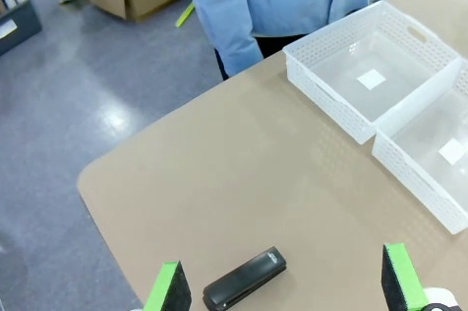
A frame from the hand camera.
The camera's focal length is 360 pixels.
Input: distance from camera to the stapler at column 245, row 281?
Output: 17.1in.
